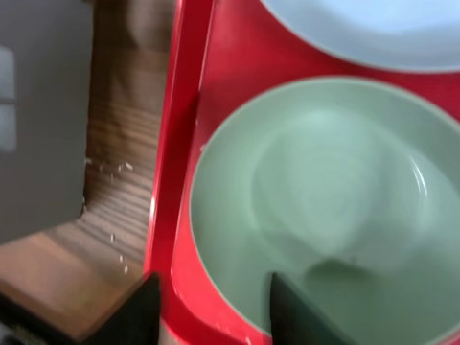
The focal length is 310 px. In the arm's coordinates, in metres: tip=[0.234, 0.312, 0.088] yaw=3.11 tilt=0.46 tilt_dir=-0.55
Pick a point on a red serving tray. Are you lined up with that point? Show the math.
Red serving tray: pixel (238, 54)
Going straight down, the gripper lands at: (278, 203)
Offset right in the picture ~ -0.028 m
Offset up in the picture ~ 0.082 m
Picture right, in the arm's axes = (cos(yaw), sin(yaw)) = (cos(3.11), sin(3.11)) = (-1.000, 0.032)
Picture up, in the arm's axes = (-sin(yaw), cos(yaw)) = (-0.032, -1.000)
Move = offset right * picture right + offset up * picture up = -0.028 * (-1.000, 0.032) + 0.082 * (-0.032, -1.000) = (0.025, -0.083) m
Target = tip + move = (0.234, 0.312) + (0.025, -0.083) = (0.259, 0.229) m
Distance to move = sqrt(0.025**2 + (-0.083)**2) = 0.087 m
Lined up (within 0.02 m)? 0.087 >= 0.02, so no
